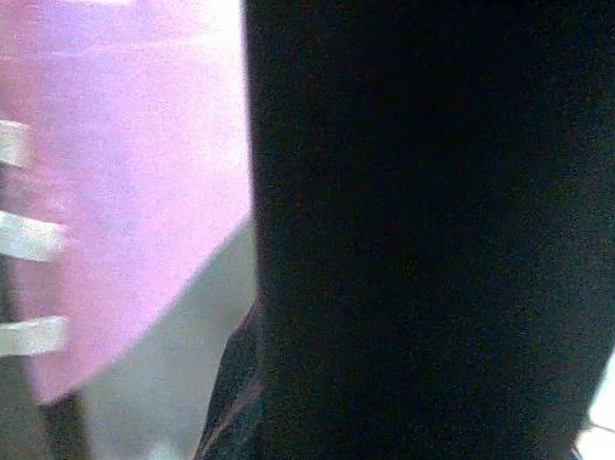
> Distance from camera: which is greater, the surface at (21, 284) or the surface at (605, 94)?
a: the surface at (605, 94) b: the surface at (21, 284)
b
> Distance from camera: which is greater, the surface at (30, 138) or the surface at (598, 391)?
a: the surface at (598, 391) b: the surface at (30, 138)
b
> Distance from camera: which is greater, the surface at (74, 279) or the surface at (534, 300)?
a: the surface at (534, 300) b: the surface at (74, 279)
b
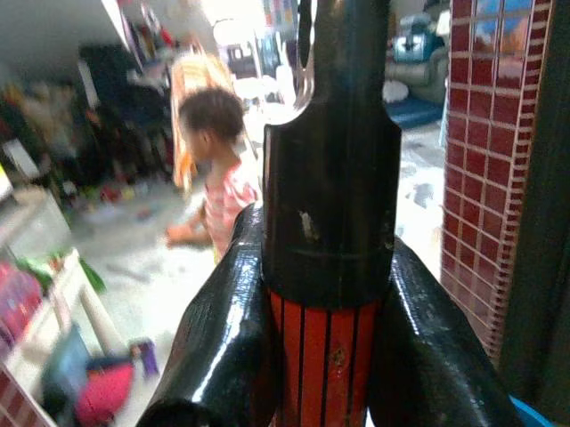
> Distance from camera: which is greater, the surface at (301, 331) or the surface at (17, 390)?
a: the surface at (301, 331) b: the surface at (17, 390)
b
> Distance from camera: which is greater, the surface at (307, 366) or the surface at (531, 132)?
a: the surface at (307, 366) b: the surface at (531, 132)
b
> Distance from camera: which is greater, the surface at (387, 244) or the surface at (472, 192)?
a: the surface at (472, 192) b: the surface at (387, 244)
a
